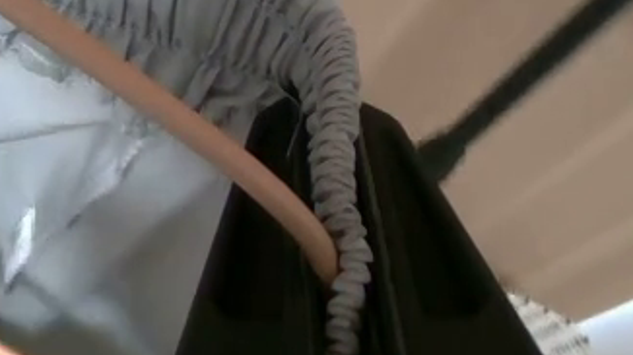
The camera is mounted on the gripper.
Query: I'm trying to tell which is farther from the camera, the spot at column 564, row 185 or the spot at column 433, row 41.
[A] the spot at column 564, row 185
[B] the spot at column 433, row 41
Result: A
Query: How much distance separates the camera from the spot at column 618, row 169?
[A] 946mm
[B] 3433mm
[C] 1802mm
[D] 496mm
Result: A
Query: Could you work out the distance between the spot at column 527, row 208 and the spot at column 517, row 198?
[A] 19mm
[B] 32mm
[C] 54mm
[D] 91mm
Result: B
Query: How far off is the spot at column 488, row 227 from whoever took this picture?
[A] 438mm
[B] 1092mm
[C] 1725mm
[D] 692mm
Result: B
Query: distance from camera to the spot at column 428, row 22?
[A] 652mm
[B] 924mm
Result: A
Query: Please report the distance between the lens and the spot at column 517, row 198.
[A] 1011mm
[B] 1588mm
Result: A
Query: How much distance separates the camera from the spot at column 527, row 208?
[A] 1029mm
[B] 633mm
[C] 389mm
Result: A
